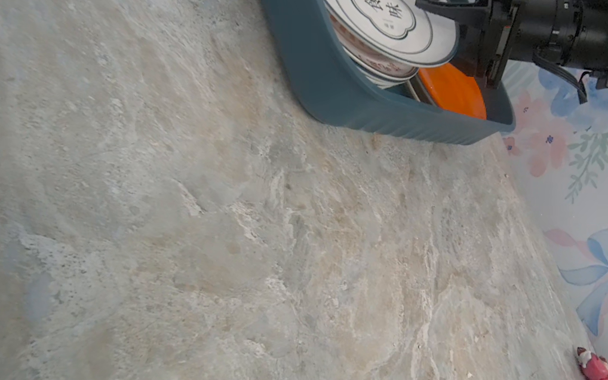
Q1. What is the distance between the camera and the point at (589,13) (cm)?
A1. 35.9 cm

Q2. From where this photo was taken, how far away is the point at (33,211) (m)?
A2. 0.206 m

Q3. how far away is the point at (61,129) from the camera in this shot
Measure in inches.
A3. 9.1 in

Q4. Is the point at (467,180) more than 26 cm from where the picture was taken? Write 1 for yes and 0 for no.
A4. 1

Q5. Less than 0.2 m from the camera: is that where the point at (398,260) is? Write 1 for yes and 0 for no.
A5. 0

